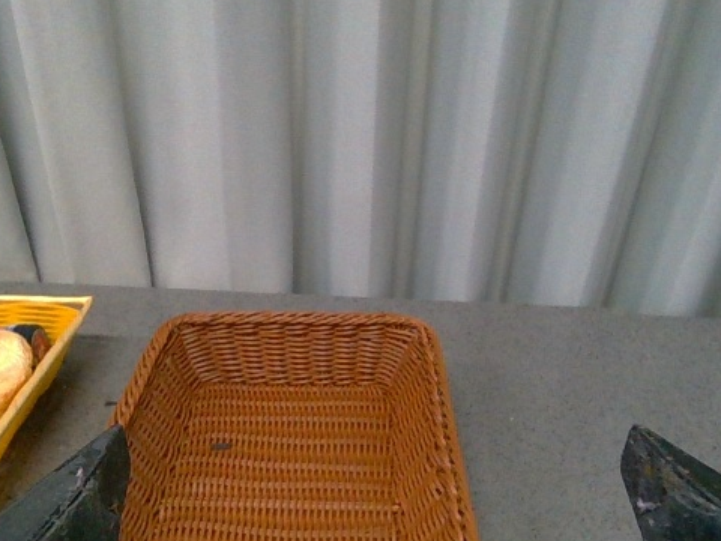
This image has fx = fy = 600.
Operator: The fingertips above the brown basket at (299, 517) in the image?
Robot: Yes
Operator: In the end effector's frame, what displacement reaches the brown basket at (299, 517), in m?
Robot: Left by 0.019 m, down by 0.262 m, forward by 0.207 m
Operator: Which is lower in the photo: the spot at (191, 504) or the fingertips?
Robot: The spot at (191, 504)
